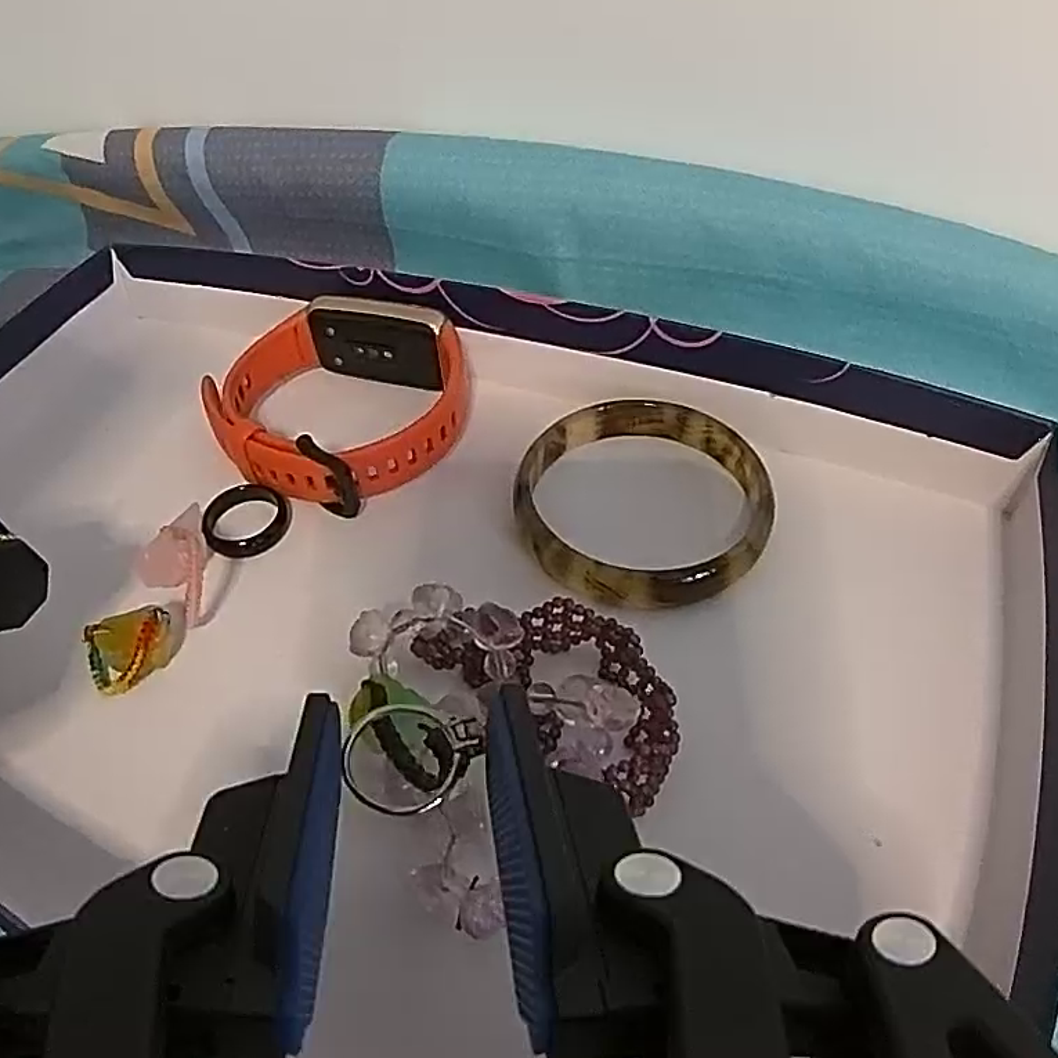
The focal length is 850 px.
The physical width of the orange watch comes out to 6.7 cm.
